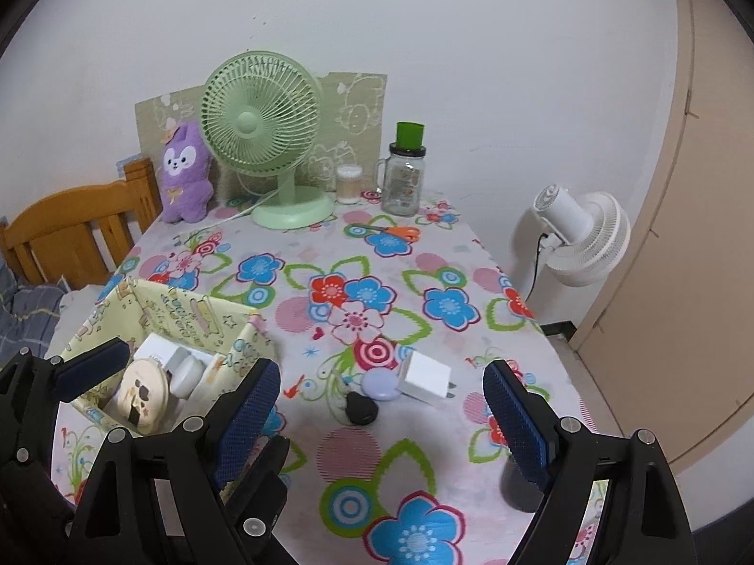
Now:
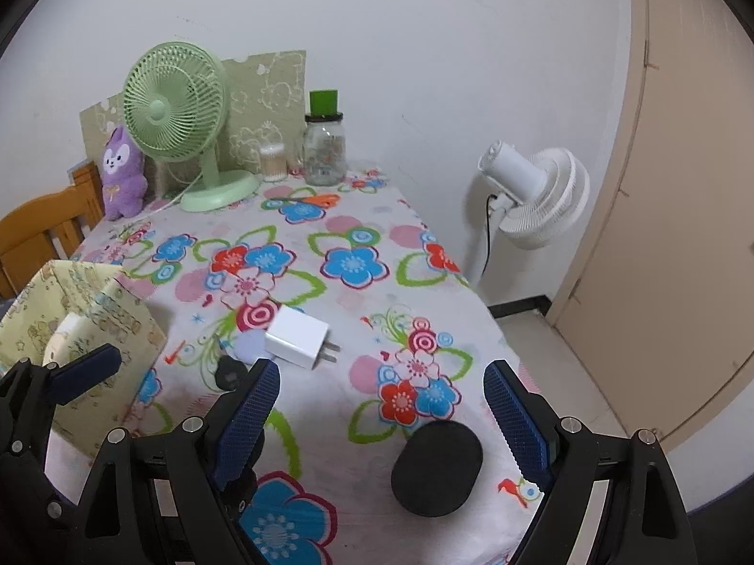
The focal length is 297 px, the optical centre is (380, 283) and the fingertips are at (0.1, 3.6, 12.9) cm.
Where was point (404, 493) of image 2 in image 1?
[511, 497]
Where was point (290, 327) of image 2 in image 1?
[424, 371]
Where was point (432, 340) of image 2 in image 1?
[520, 380]
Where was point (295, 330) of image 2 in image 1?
[427, 373]
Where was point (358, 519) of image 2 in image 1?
[480, 520]
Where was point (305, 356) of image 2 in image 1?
[436, 395]
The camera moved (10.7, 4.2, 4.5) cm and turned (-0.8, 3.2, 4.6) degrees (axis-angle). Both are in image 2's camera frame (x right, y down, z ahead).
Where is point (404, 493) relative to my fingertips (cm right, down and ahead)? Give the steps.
Match in image 1: (511, 497)
Lens distortion: too large to triangulate
Depth ≈ 14.9 cm
Right of the camera ≈ 1.5 cm
Down from the camera ≈ 12.9 cm
From the fingertips = (right, down, depth) − fingertips = (1.5, 12.9, 14.9) − (0.1, 3.6, 12.9) = (1.4, 9.3, 2.0) cm
Would closing now pinch that exact spot? no
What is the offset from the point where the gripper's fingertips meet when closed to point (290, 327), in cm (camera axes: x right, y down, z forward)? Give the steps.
Match in image 1: (424, 371)
Lens distortion: small
With the camera's turn undone = (424, 371) rotated by (0.8, -3.2, -4.6) degrees = (414, 363)
Parallax in x = 414 − 290 = 124 px
Pixels from centre = 414 − 380 = 34 px
Depth = (focal length × move right − pixels from centre × move ahead) ÷ parallax = (297 × 10.7 − 34 × 4.5) ÷ 124 = (3177.9 − 153) ÷ 124 = 3024.9 ÷ 124 = 24.4 cm
Right of the camera ≈ -7.7 cm
Down from the camera ≈ 3.7 cm
From the fingertips = (right, down, depth) − fingertips = (-7.7, 3.7, 24.4) − (0.1, 3.6, 12.9) = (-7.8, 0.1, 11.5) cm
Would closing now pinch that exact spot? no
